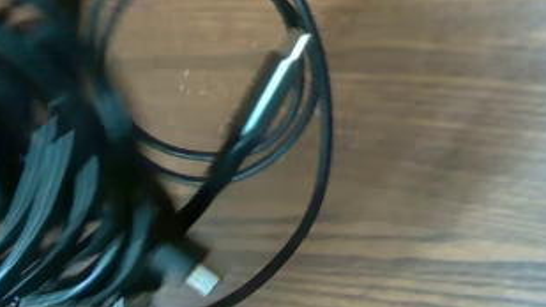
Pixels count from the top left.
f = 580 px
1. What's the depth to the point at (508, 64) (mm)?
About 254 millimetres
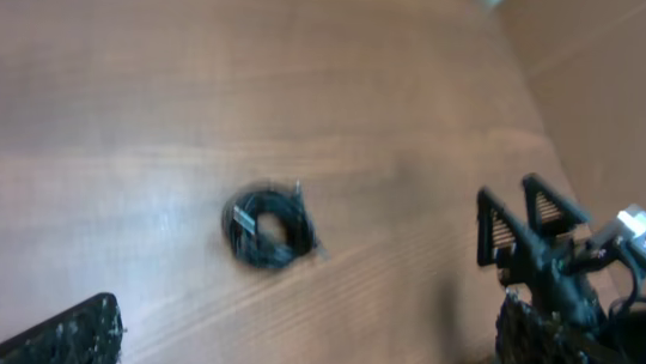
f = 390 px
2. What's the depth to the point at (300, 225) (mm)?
About 475 millimetres
